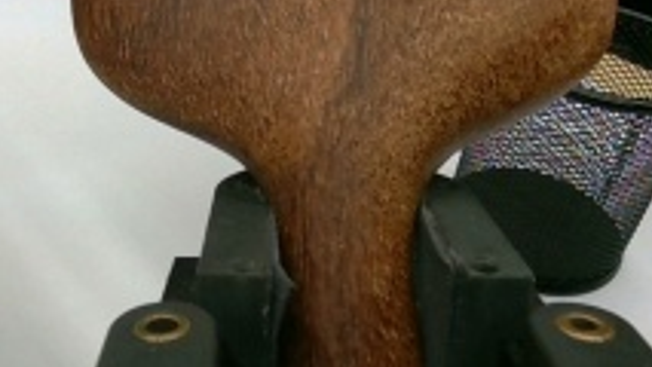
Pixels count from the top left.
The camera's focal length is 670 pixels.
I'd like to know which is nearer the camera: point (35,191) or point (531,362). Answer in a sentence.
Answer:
Comparing how far point (35,191) and point (531,362) are from the camera, the nearer is point (531,362).
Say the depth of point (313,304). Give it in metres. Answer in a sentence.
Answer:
The camera is separated from point (313,304) by 0.084 meters.
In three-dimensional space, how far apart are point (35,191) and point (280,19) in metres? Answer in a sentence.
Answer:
The actual distance between point (35,191) and point (280,19) is close to 0.260 meters.
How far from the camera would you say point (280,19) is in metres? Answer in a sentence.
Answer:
Looking through the camera, point (280,19) is about 0.079 meters away.
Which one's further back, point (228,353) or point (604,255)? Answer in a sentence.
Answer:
In this photo, of point (228,353) and point (604,255), the more distant one is point (604,255).
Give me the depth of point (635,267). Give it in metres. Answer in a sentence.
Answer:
From where the picture was taken, point (635,267) is about 0.311 meters away.
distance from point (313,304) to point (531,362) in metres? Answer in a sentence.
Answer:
As the crow flies, point (313,304) to point (531,362) is 0.027 meters.
